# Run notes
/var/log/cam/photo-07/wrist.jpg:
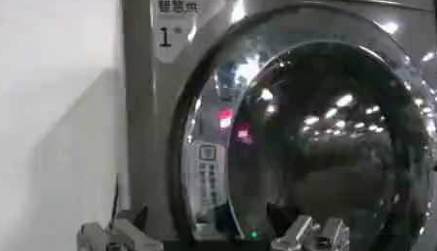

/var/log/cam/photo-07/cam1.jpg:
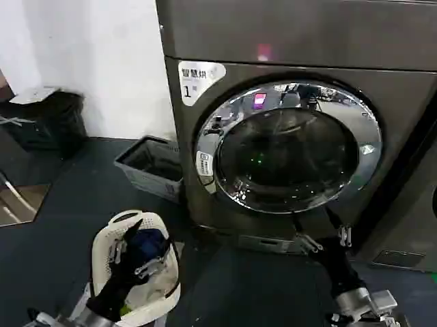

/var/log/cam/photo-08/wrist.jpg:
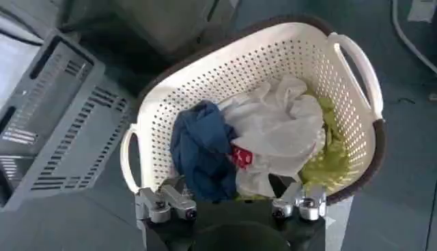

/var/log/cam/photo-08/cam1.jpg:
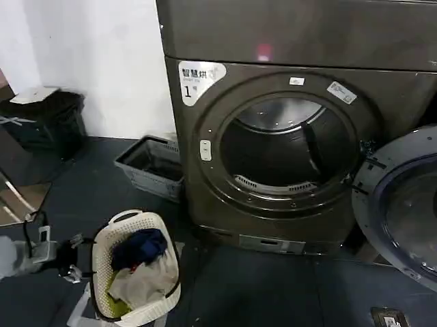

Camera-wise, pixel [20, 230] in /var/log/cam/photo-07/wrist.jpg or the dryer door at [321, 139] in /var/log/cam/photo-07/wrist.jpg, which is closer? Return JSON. {"answer": "dryer door at [321, 139] in /var/log/cam/photo-07/wrist.jpg"}
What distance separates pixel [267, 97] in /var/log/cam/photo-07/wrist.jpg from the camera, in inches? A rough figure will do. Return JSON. {"answer_in": 23}
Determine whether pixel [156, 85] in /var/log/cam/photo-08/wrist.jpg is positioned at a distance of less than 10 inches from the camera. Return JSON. {"answer": false}
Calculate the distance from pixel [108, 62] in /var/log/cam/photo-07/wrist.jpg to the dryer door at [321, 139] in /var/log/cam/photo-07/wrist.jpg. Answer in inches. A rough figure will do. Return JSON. {"answer_in": 36}
